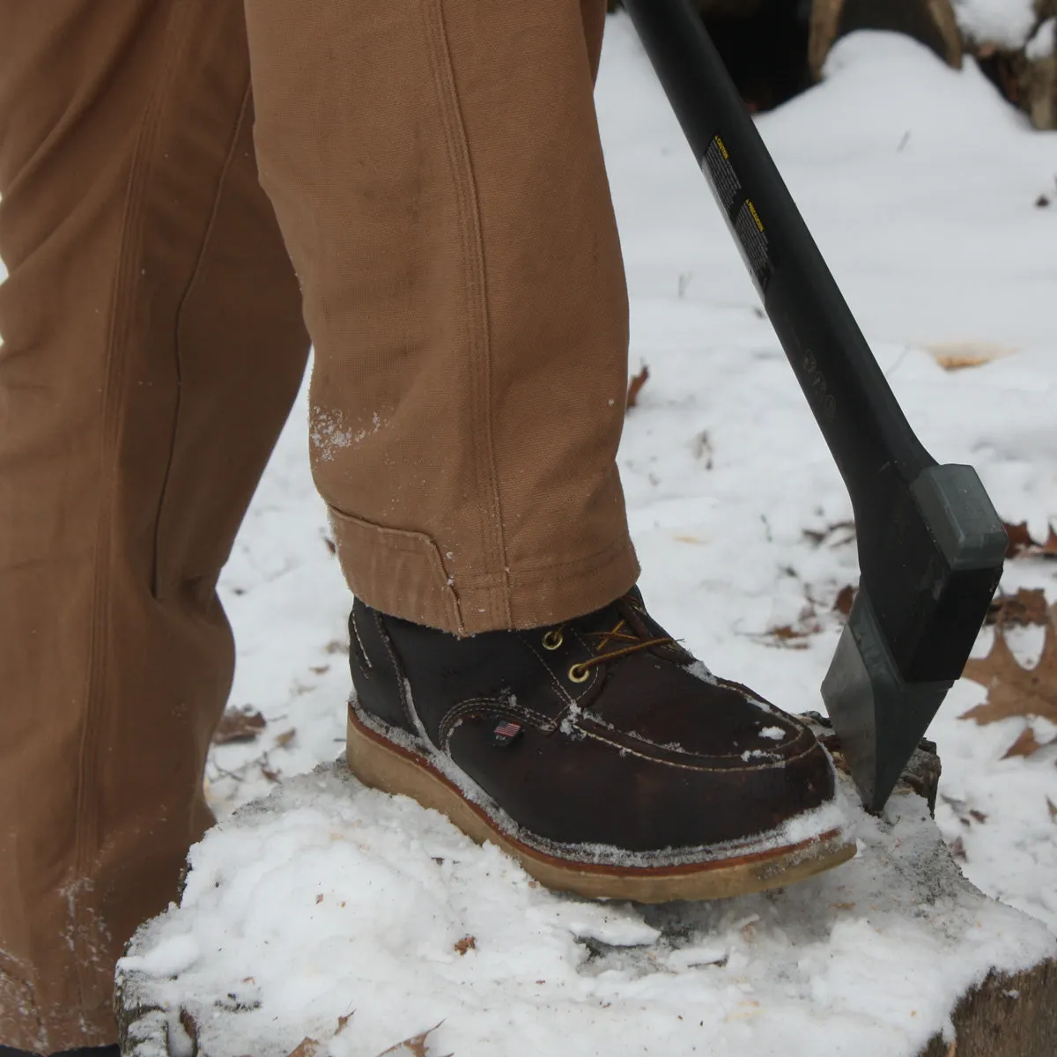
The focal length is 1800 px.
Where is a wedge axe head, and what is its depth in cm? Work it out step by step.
Location: (911, 620)
Edge pixels: (867, 808), (958, 469)
Size in the image = sqrt((958 - 867)^2 + (808 - 469)^2) = 351 px
Physical size ≈ 18.9 cm
Distance = focal length * physical size / size in the image = 1800 * 18.9 / 351 = 96.9 cm
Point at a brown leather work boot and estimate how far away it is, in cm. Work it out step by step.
Location: (593, 755)
Edge pixels: (352, 675), (851, 844)
Size in the image = sqrt((851 - 352)^2 + (844 - 675)^2) = 527 px
Physical size ≈ 30.2 cm
Distance = focal length * physical size / size in the image = 1800 * 30.2 / 527 = 103.1 cm
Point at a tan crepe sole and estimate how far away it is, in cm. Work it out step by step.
Location: (588, 877)
Edge pixels: (352, 772), (838, 865)
Size in the image = sqrt((838 - 352)^2 + (865 - 772)^2) = 495 px
Physical size ≈ 27.7 cm
Distance = focal length * physical size / size in the image = 1800 * 27.7 / 495 = 100.7 cm
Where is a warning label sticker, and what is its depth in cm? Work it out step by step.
Location: (739, 211)
Edge pixels: (710, 143), (766, 290)
Size in the image = sqrt((766 - 710)^2 + (290 - 143)^2) = 157 px
Physical size ≈ 9.6 cm
Distance = focal length * physical size / size in the image = 1800 * 9.6 / 157 = 110.1 cm
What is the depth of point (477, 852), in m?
1.063
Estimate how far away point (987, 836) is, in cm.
140.5
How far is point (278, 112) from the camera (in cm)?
95.1
